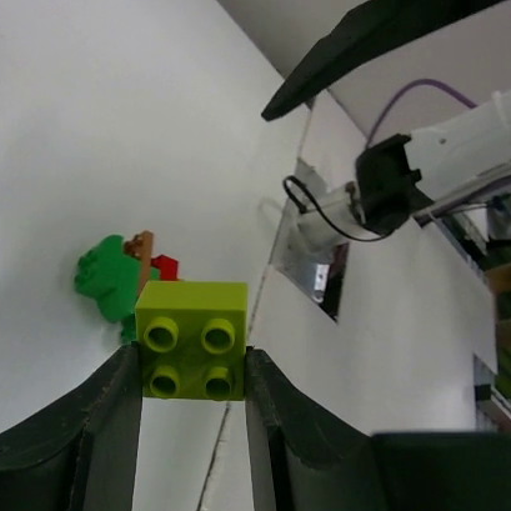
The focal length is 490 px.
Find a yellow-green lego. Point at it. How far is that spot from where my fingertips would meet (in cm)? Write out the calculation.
Where the fingertips would meet: at (193, 360), depth ≈ 14.9 cm
Yellow-green lego: at (190, 322), depth ≈ 13.7 cm
Ahead = object depth − fingertip depth = 13.7 − 14.9 = -1.2 cm
Right of the fingertips ≈ 0.0 cm
Down from the fingertips ≈ -1.2 cm
Total distance = √(ahead² + right² + down²) = √((-1.2)² + 0.0² + (-1.2)²) = 1.7 cm
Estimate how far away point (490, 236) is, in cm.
146.8
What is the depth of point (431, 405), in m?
0.73
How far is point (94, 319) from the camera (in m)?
0.40
